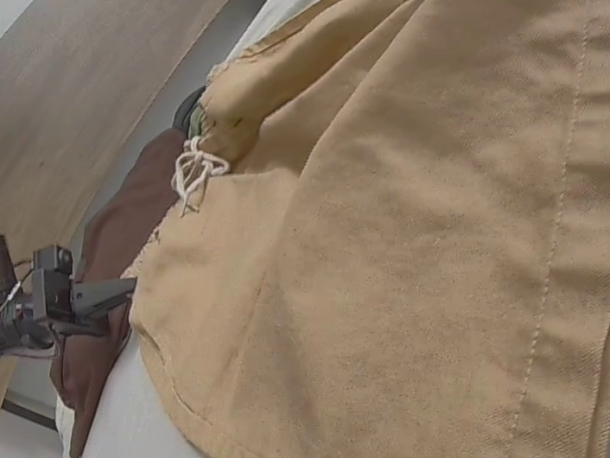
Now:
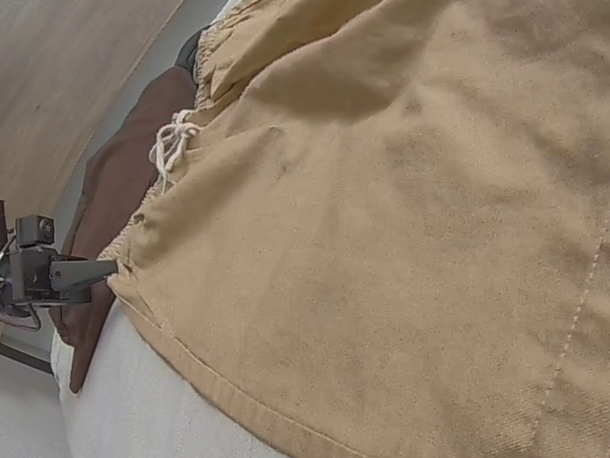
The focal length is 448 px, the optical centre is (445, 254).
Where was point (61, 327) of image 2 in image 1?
[62, 390]
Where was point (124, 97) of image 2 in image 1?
[127, 153]
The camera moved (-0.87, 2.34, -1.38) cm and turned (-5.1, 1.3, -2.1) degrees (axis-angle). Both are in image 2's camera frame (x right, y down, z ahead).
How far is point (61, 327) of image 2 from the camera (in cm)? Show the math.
Same point in image 1: (62, 390)
Lens distortion: too large to triangulate
Estimated depth ≈ 49.1 cm
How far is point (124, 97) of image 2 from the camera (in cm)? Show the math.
Same point in image 1: (127, 153)
Lens distortion: too large to triangulate
Estimated depth ≈ 84.9 cm
